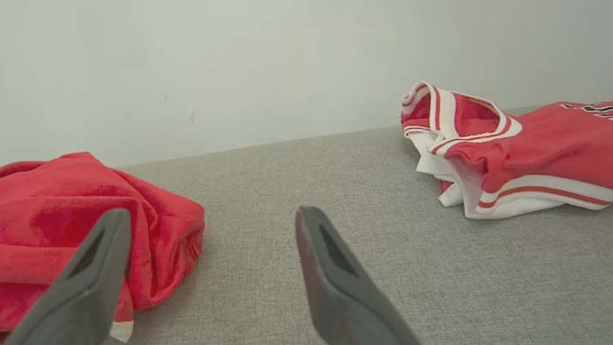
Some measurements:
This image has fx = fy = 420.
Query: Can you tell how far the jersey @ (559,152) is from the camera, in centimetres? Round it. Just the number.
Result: 28
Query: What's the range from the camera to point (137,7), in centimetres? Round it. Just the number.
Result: 55
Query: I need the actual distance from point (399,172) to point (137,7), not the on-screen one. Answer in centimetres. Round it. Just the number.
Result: 42
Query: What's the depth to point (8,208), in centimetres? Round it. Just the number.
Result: 17
